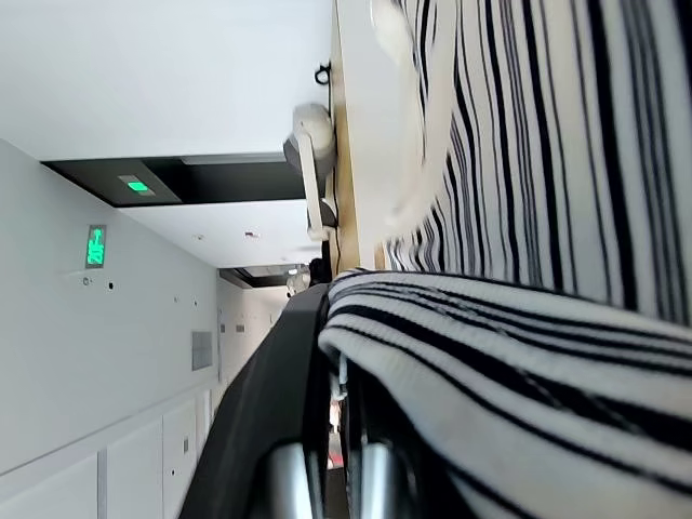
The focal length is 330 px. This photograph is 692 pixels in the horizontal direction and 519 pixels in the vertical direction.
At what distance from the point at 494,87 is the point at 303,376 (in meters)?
0.107

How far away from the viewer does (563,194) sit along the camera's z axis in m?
0.084

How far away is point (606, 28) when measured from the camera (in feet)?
0.225

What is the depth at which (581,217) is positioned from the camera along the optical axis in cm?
8.0

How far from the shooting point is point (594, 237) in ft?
0.255

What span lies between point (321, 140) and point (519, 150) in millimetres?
577

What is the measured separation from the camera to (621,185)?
0.071 metres

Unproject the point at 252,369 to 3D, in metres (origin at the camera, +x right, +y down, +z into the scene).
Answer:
(-0.019, 0.018, 0.064)

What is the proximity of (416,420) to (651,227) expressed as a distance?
0.062 meters

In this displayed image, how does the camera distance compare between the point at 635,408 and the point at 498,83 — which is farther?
the point at 498,83

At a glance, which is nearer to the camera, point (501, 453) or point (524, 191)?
point (501, 453)

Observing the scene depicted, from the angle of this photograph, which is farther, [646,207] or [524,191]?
[524,191]

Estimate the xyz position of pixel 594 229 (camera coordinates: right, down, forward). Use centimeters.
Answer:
(5.9, -1.1, 7.8)

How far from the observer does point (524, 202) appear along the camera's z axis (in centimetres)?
9.5

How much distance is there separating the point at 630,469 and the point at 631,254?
4.3cm

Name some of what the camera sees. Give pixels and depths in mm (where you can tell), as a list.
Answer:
- table [344,130]
- grey wall [109,358]
- T-shirt [562,142]: 83 mm

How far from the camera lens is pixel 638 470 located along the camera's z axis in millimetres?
61

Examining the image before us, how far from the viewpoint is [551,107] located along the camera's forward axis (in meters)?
0.084
